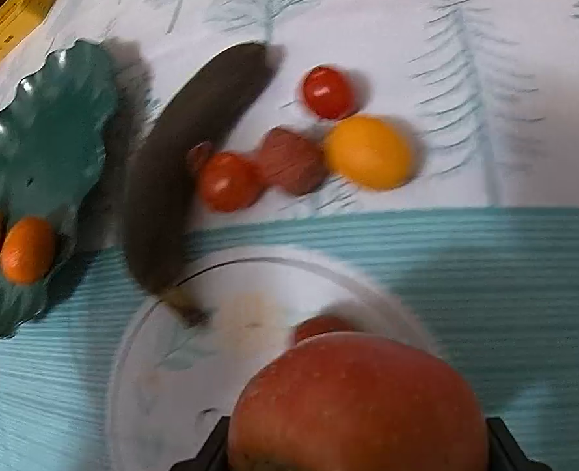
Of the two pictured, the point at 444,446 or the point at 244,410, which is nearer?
the point at 444,446

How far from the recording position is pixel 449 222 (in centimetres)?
16.1

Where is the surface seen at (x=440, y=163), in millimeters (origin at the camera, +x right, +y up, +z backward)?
(66, 34, -169)

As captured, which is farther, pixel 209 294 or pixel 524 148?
pixel 209 294

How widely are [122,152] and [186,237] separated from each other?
0.091 m

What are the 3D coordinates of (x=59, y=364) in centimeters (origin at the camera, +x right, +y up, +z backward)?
(-16.5, -7.8, -23.5)

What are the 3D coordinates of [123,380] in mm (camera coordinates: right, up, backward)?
(-100, -79, -208)

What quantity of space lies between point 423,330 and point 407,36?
155 millimetres

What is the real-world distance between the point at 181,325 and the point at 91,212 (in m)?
0.113

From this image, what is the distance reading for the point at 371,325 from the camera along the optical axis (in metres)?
0.163

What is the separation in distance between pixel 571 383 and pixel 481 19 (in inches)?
7.58

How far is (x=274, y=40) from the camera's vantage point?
0.224 m

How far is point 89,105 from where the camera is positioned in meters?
0.266

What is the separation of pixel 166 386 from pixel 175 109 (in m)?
0.144

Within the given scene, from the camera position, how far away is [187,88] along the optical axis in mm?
199

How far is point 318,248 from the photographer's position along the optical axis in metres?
0.181

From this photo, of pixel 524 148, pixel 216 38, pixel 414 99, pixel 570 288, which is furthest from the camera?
pixel 216 38

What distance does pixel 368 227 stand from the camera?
17.4 centimetres

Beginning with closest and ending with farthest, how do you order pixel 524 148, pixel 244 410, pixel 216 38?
pixel 244 410, pixel 524 148, pixel 216 38

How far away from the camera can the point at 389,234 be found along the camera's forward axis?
0.557ft

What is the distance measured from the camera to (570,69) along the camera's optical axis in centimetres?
15.6

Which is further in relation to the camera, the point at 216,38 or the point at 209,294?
the point at 216,38
